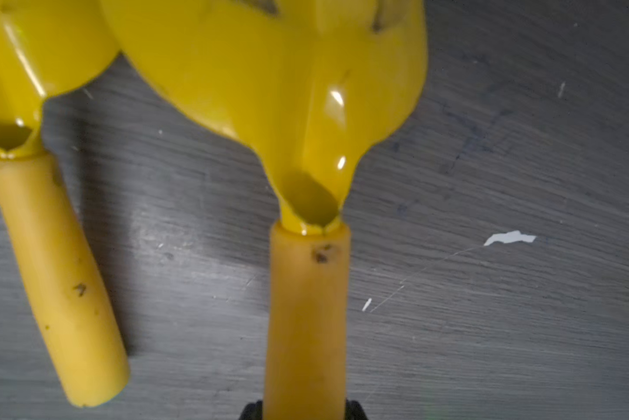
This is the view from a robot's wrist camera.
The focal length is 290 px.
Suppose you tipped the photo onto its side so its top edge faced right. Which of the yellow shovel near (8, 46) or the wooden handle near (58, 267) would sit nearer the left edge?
the wooden handle
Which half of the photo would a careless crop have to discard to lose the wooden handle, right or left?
left
